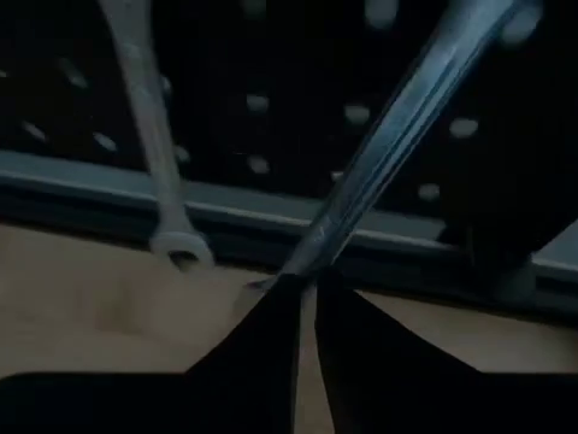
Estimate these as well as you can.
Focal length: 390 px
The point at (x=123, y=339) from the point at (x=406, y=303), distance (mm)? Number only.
128

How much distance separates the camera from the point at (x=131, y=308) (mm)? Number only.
176

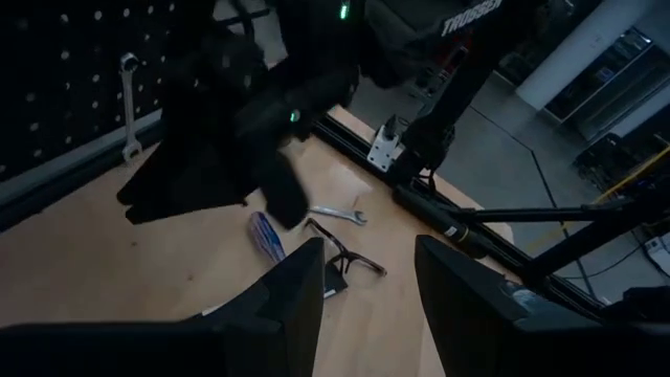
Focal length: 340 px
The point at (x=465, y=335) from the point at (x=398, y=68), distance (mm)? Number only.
240

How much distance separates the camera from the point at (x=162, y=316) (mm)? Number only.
339

